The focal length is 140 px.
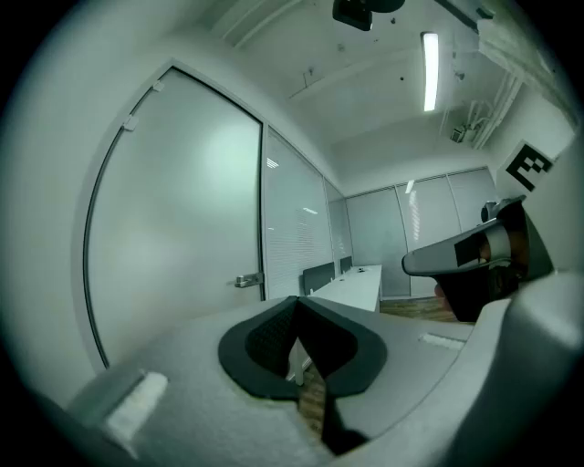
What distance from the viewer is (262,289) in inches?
32.10

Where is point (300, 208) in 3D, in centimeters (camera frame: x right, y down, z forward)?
(7.2, -22.8, 132.2)

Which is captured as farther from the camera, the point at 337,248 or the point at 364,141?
the point at 364,141

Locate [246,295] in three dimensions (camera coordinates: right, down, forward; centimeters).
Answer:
(-26.4, 36.1, 72.1)

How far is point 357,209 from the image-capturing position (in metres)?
2.71

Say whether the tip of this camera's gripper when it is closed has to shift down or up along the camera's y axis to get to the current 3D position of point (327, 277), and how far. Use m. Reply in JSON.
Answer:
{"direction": "down", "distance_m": 0.462}

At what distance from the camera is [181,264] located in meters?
0.48

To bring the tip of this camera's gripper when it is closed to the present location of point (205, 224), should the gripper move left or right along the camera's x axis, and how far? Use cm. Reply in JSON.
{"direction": "left", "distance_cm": 43.3}

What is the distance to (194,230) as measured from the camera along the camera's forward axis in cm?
55.6

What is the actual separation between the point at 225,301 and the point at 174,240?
1.254 ft

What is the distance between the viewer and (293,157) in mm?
1390

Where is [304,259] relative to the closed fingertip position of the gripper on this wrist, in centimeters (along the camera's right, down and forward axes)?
(9.3, 20.1, 112.8)

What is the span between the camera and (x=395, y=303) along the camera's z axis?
2062 mm

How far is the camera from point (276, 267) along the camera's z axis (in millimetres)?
950

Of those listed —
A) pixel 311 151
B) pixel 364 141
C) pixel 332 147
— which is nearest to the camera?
pixel 311 151

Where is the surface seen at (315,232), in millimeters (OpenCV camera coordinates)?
(241, 4, 1492)

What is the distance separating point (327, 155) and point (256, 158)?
1980 millimetres

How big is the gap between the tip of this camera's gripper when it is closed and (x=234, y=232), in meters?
0.71

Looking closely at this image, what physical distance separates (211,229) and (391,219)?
282.7cm

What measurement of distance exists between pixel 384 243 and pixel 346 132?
8.265 feet

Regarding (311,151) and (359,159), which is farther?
(359,159)

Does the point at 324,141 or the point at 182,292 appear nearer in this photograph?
the point at 182,292

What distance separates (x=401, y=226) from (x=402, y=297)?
1.32 m

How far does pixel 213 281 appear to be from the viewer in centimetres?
58.9

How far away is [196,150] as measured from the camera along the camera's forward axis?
58.1cm

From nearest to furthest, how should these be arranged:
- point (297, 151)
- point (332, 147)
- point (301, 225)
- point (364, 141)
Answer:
point (301, 225), point (297, 151), point (364, 141), point (332, 147)

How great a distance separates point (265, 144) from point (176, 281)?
3.682 feet
